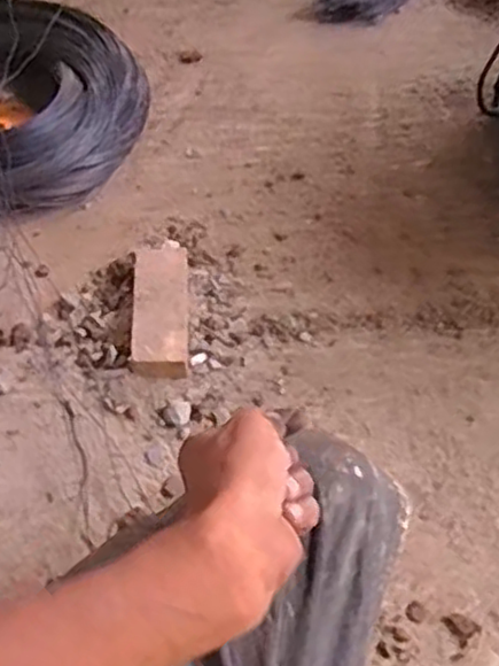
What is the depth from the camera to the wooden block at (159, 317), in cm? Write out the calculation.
Edge pixels: (166, 239), (161, 377)
Physical size across the line of sight ~ 14.1 cm
Size in the image = sqrt((166 - 161)**2 + (377 - 239)**2) = 138 px
Focal length ~ 780 px
Distance from the camera = focal length * physical size / size in the image = 780 * 14.1 / 138 = 79.7 cm
